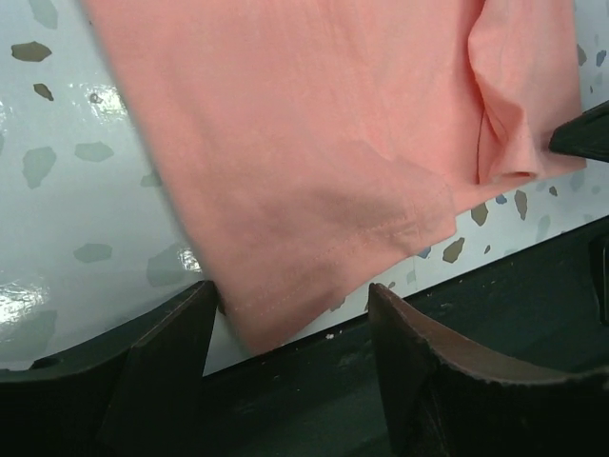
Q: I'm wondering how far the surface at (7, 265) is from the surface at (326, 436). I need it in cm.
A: 15.0 centimetres
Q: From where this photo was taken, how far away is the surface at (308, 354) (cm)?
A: 17.3 centimetres
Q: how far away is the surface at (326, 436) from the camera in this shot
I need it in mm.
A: 178 millimetres
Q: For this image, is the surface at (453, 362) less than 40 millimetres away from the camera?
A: no
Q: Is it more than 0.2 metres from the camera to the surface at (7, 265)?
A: no
